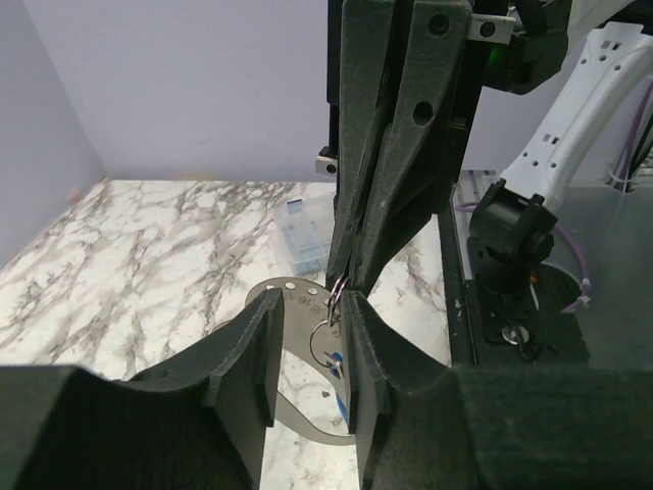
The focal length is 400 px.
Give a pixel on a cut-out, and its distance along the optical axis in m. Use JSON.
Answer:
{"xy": [296, 303], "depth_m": 0.167}

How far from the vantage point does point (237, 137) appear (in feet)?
2.595

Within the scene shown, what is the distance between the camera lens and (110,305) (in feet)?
1.872

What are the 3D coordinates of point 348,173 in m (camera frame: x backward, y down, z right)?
(-0.166, -0.032, 0.008)

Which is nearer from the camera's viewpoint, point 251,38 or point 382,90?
point 382,90

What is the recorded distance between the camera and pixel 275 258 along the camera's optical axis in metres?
0.625

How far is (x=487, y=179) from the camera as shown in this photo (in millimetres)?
762

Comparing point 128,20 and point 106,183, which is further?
point 106,183

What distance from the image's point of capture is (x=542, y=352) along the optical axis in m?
0.457

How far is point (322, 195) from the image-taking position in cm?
68.9

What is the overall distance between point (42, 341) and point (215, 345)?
0.575 metres

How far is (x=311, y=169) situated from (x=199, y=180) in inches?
9.86

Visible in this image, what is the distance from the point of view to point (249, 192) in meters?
0.786

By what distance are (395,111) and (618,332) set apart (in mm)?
474

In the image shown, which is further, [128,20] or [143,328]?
[128,20]

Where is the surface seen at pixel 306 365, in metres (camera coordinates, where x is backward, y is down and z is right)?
(-0.472, 0.137, -0.028)

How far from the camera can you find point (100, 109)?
2.614 feet

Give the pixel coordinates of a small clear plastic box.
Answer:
(301, 231)

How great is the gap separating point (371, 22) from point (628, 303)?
0.528 m
